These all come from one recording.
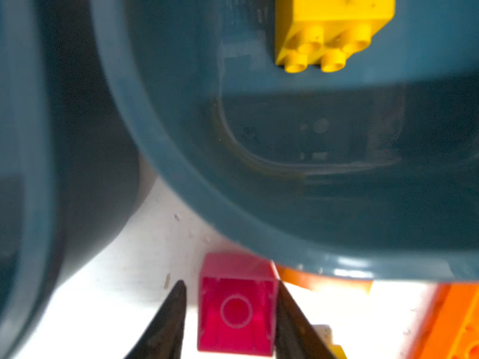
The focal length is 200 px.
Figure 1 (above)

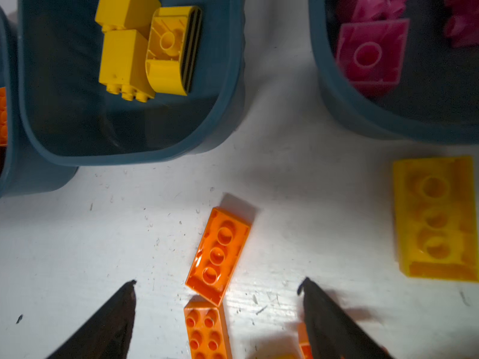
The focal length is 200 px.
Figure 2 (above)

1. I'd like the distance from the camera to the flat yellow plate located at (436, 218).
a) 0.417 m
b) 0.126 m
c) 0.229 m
b) 0.126 m
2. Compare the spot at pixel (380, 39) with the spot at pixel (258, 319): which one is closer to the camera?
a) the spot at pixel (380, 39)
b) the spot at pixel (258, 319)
a) the spot at pixel (380, 39)
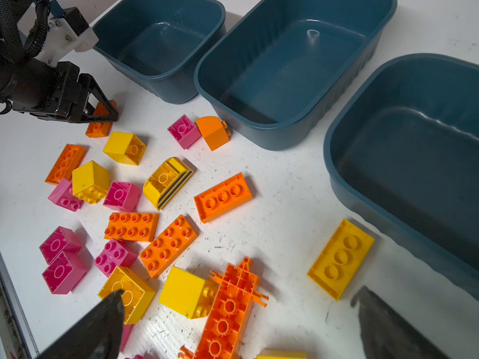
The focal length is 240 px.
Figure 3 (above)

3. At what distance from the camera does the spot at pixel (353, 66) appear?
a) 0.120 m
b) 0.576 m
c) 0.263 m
c) 0.263 m
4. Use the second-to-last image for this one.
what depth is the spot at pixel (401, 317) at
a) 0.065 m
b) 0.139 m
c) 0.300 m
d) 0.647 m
b) 0.139 m
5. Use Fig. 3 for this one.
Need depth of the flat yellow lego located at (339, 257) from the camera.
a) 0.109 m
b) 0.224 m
b) 0.224 m
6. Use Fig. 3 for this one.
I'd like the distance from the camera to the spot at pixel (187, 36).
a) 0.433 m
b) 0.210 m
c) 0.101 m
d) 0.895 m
a) 0.433 m
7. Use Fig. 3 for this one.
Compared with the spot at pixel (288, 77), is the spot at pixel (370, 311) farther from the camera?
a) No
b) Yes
a) No
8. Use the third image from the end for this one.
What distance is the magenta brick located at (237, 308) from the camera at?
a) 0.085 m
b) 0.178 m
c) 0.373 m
a) 0.085 m
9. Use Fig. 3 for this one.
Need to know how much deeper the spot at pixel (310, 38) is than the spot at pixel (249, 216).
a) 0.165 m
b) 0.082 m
b) 0.082 m
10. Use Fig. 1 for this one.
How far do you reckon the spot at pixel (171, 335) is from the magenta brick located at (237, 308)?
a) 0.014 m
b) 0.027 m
b) 0.027 m
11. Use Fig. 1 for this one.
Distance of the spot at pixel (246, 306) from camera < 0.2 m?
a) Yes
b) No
a) Yes
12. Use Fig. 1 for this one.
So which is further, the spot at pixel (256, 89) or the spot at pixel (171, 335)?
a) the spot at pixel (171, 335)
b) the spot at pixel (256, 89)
b) the spot at pixel (256, 89)
